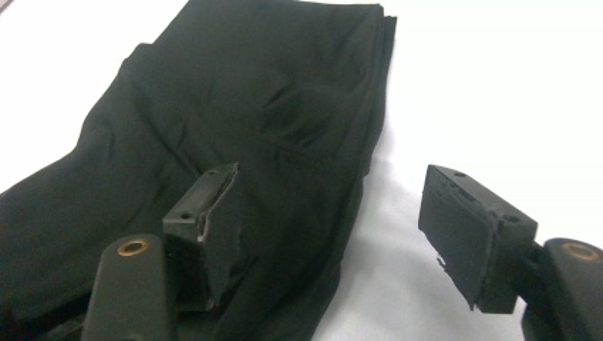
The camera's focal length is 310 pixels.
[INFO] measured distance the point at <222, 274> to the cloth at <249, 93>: 14 cm
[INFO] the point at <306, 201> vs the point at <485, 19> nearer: the point at <306, 201>
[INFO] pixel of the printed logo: not in this picture
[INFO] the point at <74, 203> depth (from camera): 18 cm
